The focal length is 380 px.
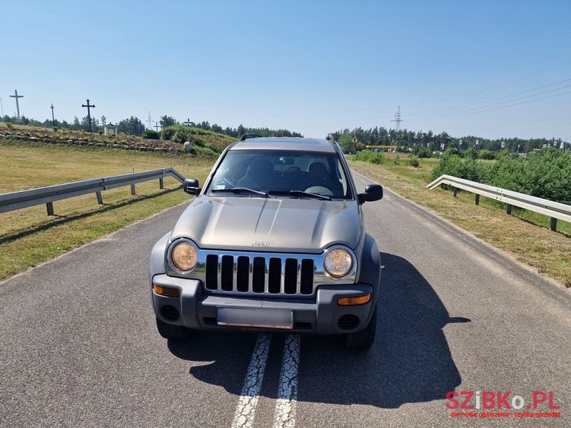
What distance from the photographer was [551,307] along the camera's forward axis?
4.56m

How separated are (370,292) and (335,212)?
87 centimetres

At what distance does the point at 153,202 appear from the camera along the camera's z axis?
1191 centimetres

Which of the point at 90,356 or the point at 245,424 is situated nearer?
the point at 245,424

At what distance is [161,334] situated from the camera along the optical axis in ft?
11.4

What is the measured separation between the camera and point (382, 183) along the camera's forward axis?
67.7 ft

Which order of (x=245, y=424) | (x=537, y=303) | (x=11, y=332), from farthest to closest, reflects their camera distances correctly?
(x=537, y=303), (x=11, y=332), (x=245, y=424)

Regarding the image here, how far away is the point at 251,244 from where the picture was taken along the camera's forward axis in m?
3.03

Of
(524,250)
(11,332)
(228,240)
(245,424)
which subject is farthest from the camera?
(524,250)

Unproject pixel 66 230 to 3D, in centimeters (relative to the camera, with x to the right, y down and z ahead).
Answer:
(-448, 34, 775)

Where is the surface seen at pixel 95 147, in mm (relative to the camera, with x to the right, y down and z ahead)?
(-17256, -6054, 34406)

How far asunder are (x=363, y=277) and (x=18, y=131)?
4236 cm

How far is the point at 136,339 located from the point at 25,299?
1.87m

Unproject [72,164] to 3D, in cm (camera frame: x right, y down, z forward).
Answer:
(-1459, -340, 2597)

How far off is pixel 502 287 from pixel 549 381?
2316 mm

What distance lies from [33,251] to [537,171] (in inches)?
695

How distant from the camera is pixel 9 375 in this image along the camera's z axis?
2975mm

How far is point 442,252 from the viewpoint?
22.6 ft

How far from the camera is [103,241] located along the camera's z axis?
7.12 metres

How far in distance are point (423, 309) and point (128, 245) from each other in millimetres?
5094

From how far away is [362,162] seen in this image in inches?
2120

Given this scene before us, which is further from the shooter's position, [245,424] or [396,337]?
[396,337]

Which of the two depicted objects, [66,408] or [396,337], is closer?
[66,408]
